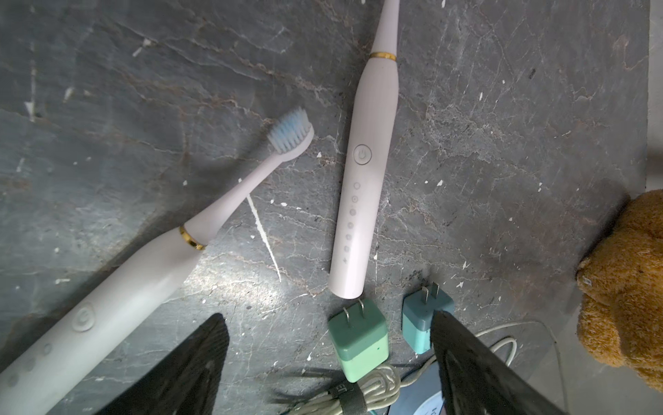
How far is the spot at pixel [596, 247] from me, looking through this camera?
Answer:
16.7in
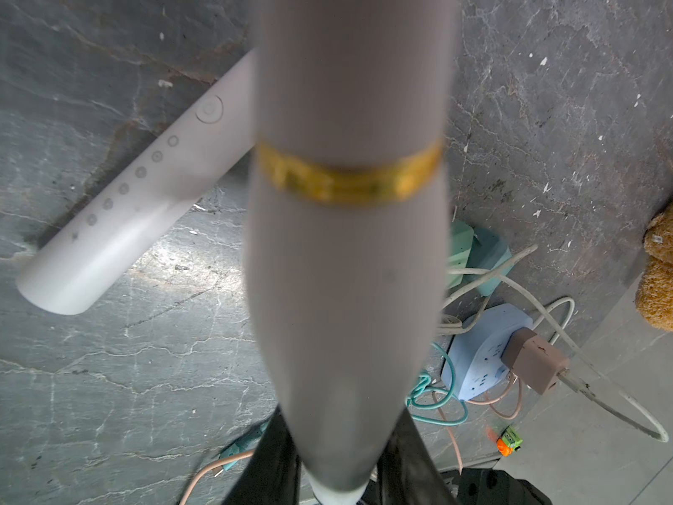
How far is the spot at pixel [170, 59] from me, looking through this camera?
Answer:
4.1in
